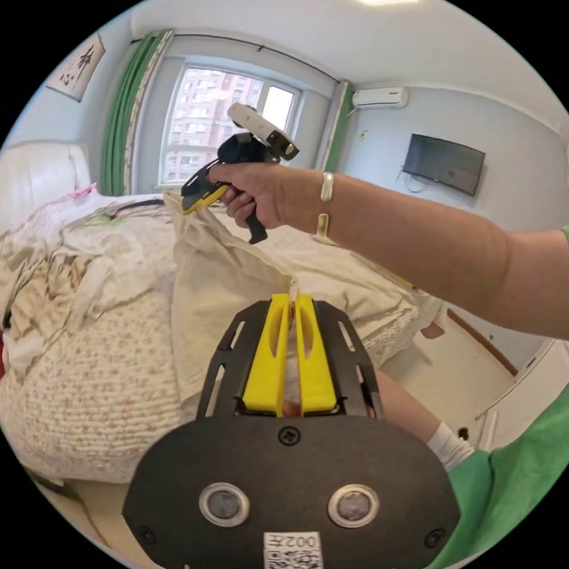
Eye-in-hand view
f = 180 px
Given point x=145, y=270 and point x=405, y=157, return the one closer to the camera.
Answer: point x=145, y=270
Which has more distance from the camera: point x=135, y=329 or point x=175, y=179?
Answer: point x=175, y=179
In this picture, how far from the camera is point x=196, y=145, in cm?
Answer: 196.9
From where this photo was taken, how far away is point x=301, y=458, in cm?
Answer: 3.7
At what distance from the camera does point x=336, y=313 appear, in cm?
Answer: 10.0
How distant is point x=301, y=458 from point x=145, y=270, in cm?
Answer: 48.0
